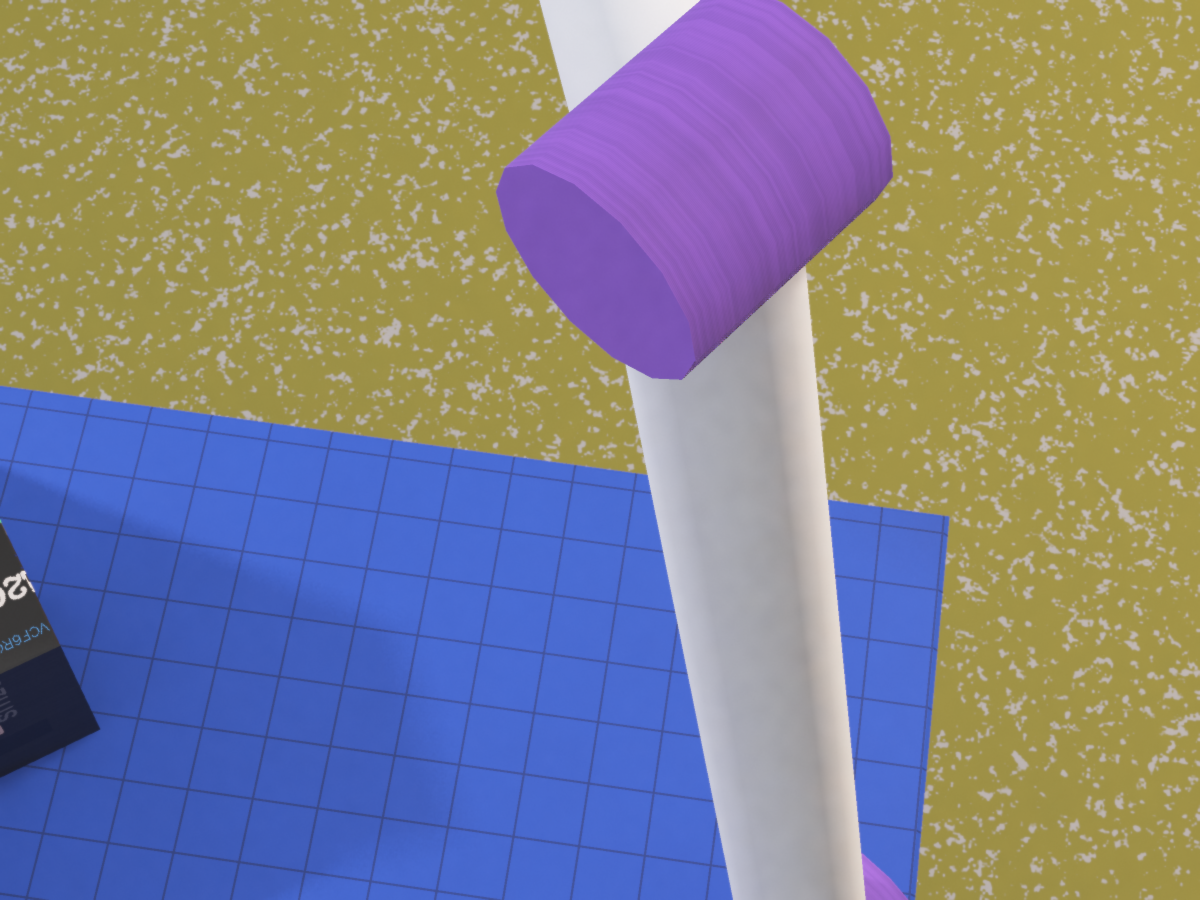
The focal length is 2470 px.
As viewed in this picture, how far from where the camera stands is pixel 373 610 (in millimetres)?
1041

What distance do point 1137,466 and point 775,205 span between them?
1401 mm

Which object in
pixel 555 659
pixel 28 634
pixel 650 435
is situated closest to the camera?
pixel 650 435

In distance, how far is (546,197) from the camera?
1.618 ft

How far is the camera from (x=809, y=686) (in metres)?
0.653

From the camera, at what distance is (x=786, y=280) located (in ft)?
1.679

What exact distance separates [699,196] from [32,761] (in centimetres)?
60.8

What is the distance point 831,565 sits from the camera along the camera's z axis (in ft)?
2.052

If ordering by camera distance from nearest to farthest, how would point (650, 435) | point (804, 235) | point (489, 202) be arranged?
point (804, 235) < point (650, 435) < point (489, 202)

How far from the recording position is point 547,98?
6.493 ft

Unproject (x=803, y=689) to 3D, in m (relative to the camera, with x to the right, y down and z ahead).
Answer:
(0.054, 0.063, 0.652)

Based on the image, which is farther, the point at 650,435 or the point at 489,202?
the point at 489,202

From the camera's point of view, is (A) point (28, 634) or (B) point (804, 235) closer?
(B) point (804, 235)

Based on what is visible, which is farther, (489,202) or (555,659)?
(489,202)

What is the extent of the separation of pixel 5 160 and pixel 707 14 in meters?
1.527

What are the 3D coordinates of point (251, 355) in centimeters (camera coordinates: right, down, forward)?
(-26.4, -7.1, 187.0)

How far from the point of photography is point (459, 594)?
3.430 feet

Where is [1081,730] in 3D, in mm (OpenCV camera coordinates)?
(340, 198, 1748)

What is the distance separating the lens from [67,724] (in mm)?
995

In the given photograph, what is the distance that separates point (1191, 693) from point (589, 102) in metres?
1.352

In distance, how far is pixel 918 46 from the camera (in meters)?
2.008

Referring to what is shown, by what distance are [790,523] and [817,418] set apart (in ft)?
0.097

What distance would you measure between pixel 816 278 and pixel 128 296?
528 millimetres
